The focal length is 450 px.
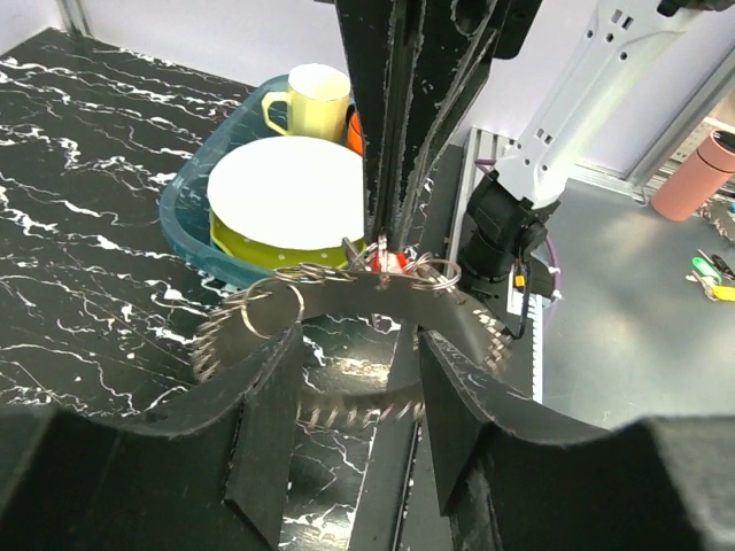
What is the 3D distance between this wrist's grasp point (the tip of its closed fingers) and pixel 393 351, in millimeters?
362

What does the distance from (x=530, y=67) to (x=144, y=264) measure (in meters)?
0.628

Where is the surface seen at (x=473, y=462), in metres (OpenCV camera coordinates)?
(0.016, 0.028, 0.069)

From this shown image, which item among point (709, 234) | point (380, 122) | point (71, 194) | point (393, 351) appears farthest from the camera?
point (709, 234)

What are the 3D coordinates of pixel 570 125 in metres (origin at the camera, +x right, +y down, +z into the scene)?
(0.182, -0.139, 0.402)

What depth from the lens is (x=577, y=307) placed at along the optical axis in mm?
586

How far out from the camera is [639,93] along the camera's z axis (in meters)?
0.677

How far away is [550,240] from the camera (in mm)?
641

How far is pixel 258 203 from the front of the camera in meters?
0.502

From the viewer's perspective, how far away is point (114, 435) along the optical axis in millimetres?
42

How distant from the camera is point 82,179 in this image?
0.570 meters

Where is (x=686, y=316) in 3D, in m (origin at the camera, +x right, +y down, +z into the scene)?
(0.438, 0.051, 0.611)

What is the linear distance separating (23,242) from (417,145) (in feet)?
1.804

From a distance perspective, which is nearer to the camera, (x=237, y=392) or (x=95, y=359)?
(x=237, y=392)

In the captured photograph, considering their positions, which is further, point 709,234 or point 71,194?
point 709,234

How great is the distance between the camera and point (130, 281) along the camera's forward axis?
0.496 m

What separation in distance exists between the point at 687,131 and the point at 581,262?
0.945ft

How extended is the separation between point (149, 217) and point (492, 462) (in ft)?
1.905

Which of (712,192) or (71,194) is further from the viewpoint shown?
(712,192)

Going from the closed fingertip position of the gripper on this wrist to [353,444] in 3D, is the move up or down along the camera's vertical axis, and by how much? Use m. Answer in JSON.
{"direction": "down", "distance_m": 0.141}

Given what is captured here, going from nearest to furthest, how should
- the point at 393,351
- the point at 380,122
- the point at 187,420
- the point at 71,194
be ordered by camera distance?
the point at 187,420
the point at 380,122
the point at 393,351
the point at 71,194

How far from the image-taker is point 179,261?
20.58 inches

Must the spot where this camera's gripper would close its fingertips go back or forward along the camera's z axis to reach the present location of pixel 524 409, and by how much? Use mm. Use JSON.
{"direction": "back", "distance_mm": 71}

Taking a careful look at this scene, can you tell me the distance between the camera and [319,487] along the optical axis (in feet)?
1.334

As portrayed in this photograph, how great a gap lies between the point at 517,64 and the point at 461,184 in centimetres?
20.8

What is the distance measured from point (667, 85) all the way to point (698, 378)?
16.88 inches

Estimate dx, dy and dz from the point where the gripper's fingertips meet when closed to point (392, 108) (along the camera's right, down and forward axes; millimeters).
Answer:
(8, -68, -23)
